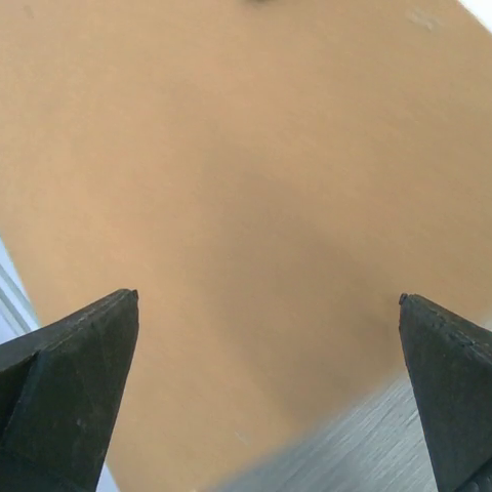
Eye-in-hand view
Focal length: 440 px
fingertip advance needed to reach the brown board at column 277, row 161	0.075 m
